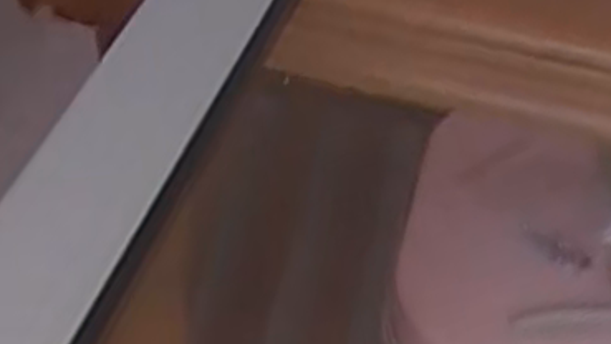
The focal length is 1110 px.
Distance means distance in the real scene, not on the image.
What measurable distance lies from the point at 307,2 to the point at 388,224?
0.62 meters

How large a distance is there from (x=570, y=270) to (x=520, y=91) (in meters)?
0.33

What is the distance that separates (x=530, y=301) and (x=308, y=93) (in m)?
0.37

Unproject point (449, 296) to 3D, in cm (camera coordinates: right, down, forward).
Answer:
(10.0, 8.7, 77.4)

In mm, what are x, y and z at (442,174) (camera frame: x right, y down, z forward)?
(106, 2, 859)

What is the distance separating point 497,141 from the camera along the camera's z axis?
0.91 meters

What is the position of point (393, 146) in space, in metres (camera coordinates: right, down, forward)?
(0.084, -0.025, 1.074)

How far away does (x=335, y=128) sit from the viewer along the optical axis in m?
1.09

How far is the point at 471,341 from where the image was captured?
75.6 centimetres

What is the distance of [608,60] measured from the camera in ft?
1.66

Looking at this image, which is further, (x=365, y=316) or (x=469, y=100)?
(x=365, y=316)

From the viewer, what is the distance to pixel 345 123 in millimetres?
1085

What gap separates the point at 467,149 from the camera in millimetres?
887

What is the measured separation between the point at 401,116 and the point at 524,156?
0.555ft

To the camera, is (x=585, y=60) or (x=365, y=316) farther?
(x=365, y=316)

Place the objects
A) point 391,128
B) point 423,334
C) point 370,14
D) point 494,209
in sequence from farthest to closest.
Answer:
1. point 391,128
2. point 494,209
3. point 423,334
4. point 370,14

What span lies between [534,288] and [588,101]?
300mm

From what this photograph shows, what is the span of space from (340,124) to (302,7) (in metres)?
0.59

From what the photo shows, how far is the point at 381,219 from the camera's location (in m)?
1.10

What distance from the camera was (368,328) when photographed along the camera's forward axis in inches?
42.41

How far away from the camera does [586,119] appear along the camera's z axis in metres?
0.52

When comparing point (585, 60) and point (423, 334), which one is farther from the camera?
point (423, 334)

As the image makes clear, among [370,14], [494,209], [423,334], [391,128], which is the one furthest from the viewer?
[391,128]
